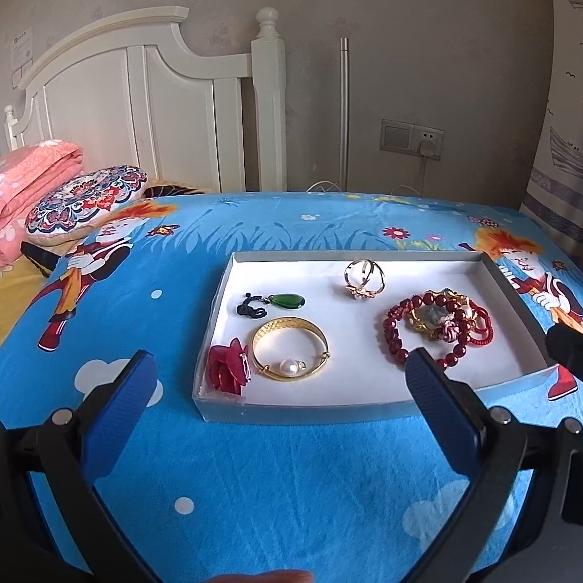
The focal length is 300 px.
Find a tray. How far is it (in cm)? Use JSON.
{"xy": [360, 385], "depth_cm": 21.2}
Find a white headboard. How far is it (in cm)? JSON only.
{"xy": [123, 88], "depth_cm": 78.9}
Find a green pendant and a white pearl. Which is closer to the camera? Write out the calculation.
Green pendant: pixel (286, 300), depth ≈ 28.3 cm
White pearl: pixel (289, 367), depth ≈ 22.2 cm
Depths: 22.2 < 28.3
Closer: white pearl
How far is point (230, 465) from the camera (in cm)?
16.5
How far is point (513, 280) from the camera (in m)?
0.309
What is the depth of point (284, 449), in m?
0.174
